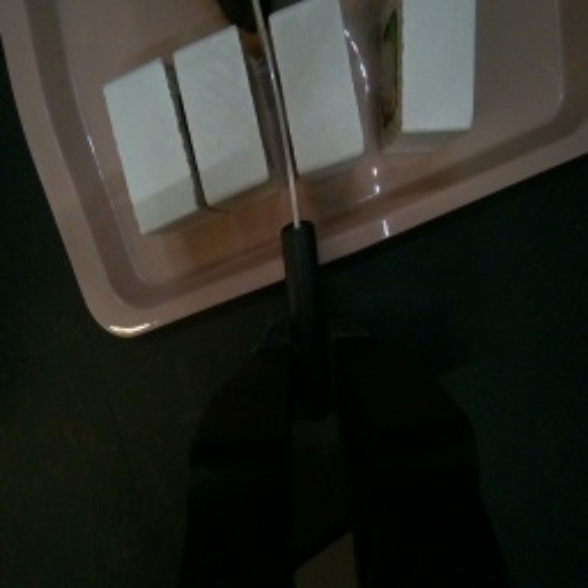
Can you measure the point at (90, 412) to the point at (490, 423), in millimetres? Just the number. -> 159
Can you measure the point at (306, 109) to the point at (506, 453), in millimetres? Just the number. -> 118
Can you measure the point at (469, 81) to the point at (191, 391), in millimetres? Just the number. -> 125
How far away from the viewer does the point at (306, 109) sit, in millimetres? Just the number. -> 102
